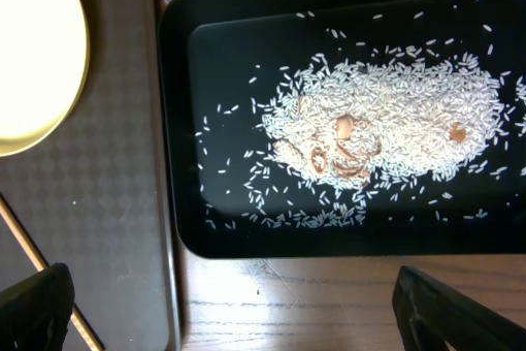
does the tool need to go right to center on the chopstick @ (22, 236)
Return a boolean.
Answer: False
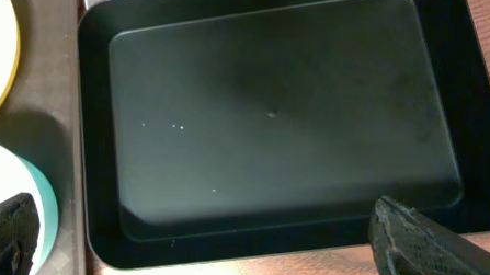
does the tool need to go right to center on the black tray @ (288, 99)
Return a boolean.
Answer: True
